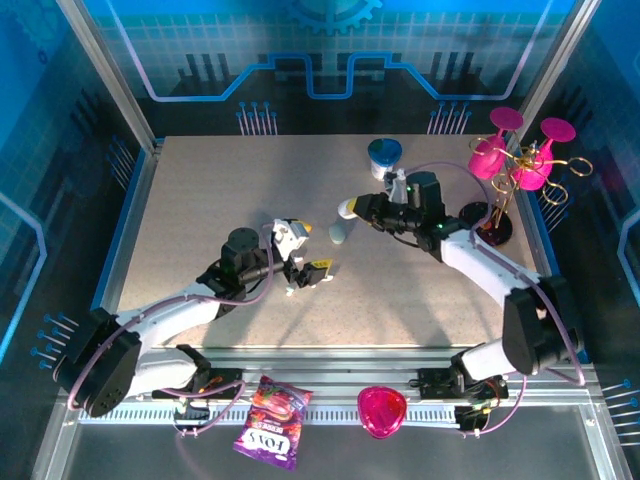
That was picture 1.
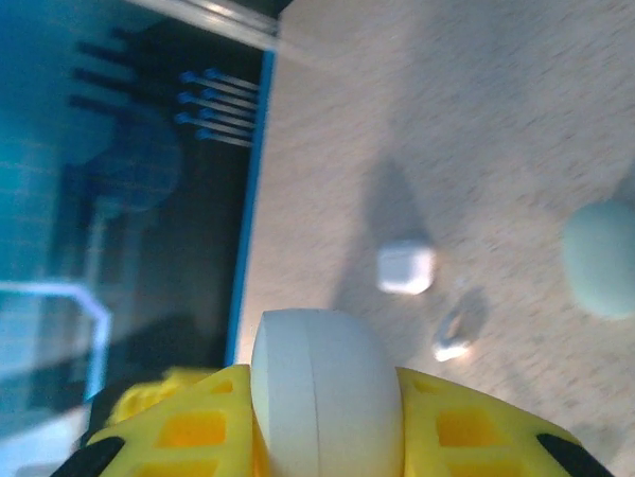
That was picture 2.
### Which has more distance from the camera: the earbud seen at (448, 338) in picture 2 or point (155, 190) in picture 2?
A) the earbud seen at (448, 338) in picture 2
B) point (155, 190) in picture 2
B) point (155, 190) in picture 2

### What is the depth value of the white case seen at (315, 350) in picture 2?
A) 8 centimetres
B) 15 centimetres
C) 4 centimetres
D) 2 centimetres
A) 8 centimetres

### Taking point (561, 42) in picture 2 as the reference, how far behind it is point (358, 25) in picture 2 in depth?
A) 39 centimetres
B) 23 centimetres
B) 23 centimetres

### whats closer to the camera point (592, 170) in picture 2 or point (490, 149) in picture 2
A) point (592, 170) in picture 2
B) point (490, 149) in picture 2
A) point (592, 170) in picture 2

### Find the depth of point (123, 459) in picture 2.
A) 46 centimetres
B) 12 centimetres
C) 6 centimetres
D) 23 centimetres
C) 6 centimetres

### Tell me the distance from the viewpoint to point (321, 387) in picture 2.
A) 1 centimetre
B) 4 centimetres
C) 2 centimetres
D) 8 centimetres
D) 8 centimetres

